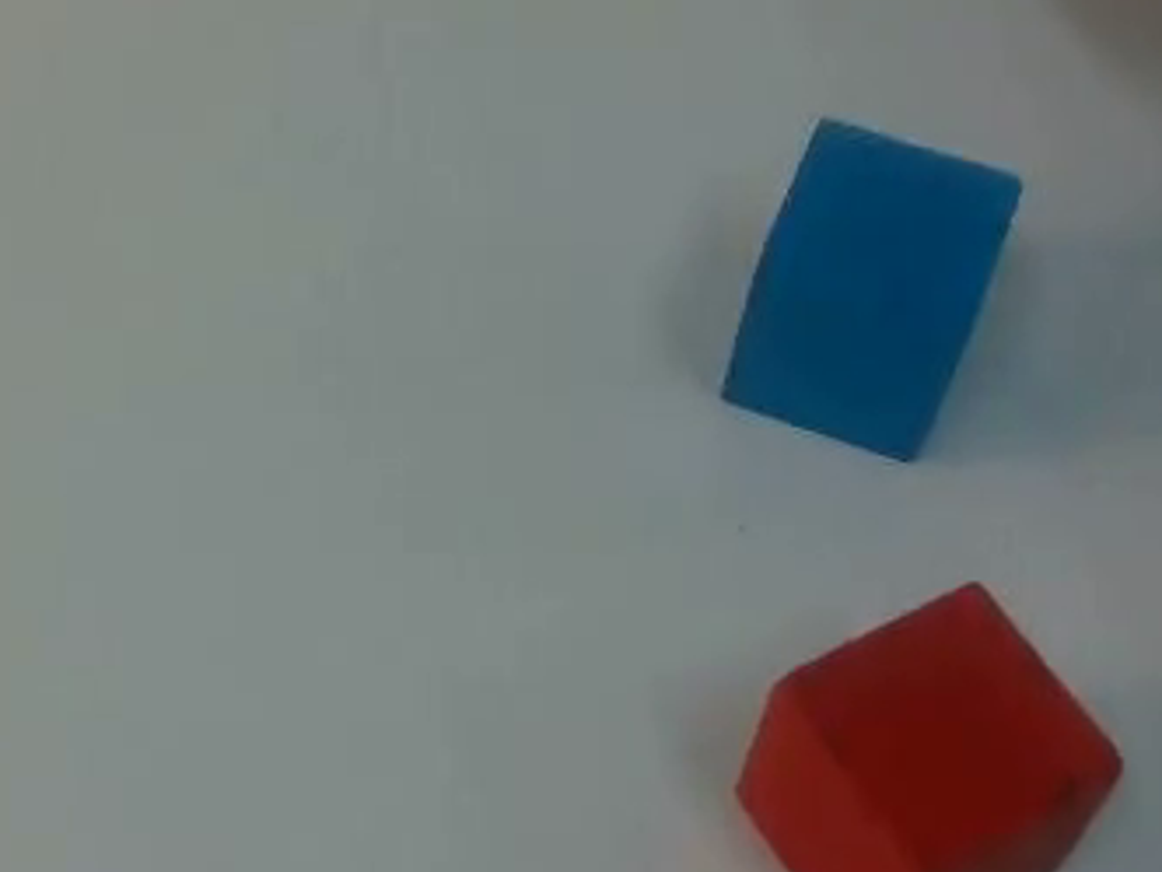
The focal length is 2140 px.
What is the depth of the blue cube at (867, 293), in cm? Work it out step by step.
Actual span ≈ 6.8 cm
Endpoints: (821, 432), (916, 146)
Span in the image = √((916 - 821)² + (432 - 146)²) = 301 px
Distance = focal length × actual span / span in the image = 2140 × 6.8 / 301 = 48.3 cm
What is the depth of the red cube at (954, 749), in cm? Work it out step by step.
Actual span ≈ 6.7 cm
Endpoints: (788, 870), (1055, 677)
Span in the image = √((1055 - 788)² + (870 - 677)²) = 329 px
Distance = focal length × actual span / span in the image = 2140 × 6.7 / 329 = 43.6 cm
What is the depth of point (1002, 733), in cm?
41.4
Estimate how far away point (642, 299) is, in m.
0.537
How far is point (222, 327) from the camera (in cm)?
53.0
